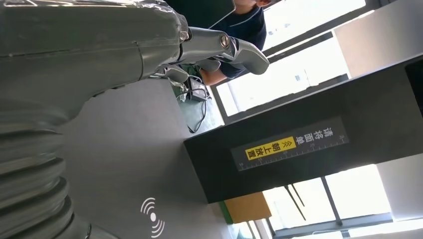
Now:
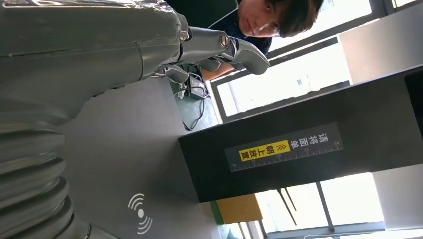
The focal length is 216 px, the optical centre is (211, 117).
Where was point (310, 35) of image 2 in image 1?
[304, 31]
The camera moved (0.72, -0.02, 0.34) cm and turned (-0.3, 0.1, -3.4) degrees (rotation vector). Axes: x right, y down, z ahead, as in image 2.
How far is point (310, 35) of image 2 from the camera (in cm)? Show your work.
In image 1: (304, 31)
Lens distortion: small
Without the rotation = (304, 31) rotated by (0.3, -0.1, 3.4) degrees = (309, 35)
Shift in x = 309 − 310 = -1 px, too small to triangulate
Depth by eye ≈ 244.4 cm
